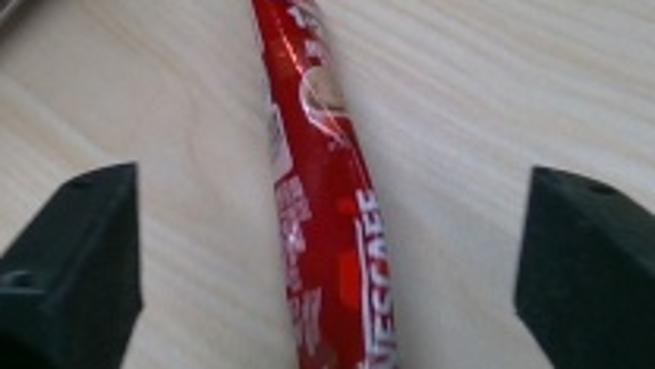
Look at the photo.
Say whether the surface at (297, 165) is located less than 300 mm from the camera that shot this. Write 1 for yes and 0 for no. 1
Would the surface at (388, 335) be more than 52 mm from the camera in this shot? Write 1 for yes and 0 for no. 1
Find the real distance, not the image one, between the surface at (344, 253) and the surface at (388, 335). Around 18 mm.
Looking at this photo, is the surface at (344, 253) farther from the camera than the surface at (114, 266)? Write 1 for yes and 0 for no. 1
Say the depth of the surface at (102, 74). Around 177 mm.
